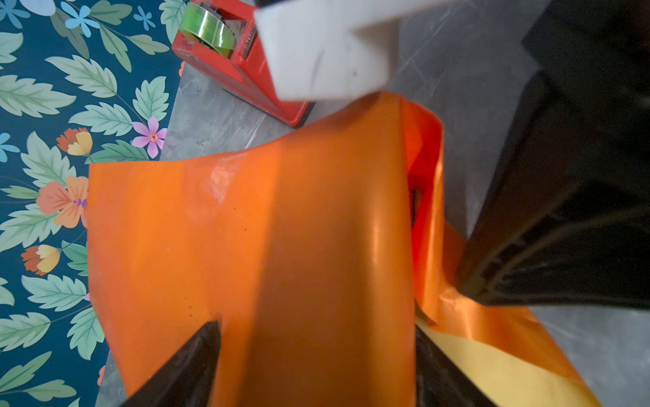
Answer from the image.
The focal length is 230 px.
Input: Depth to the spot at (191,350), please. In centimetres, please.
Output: 7.6 centimetres
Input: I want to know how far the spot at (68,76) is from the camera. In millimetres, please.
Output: 319 millimetres
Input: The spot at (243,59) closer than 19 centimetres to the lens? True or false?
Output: true
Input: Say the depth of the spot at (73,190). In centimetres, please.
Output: 33.3 centimetres
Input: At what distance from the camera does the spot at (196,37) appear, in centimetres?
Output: 19.1 centimetres
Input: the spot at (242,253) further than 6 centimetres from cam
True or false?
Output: true
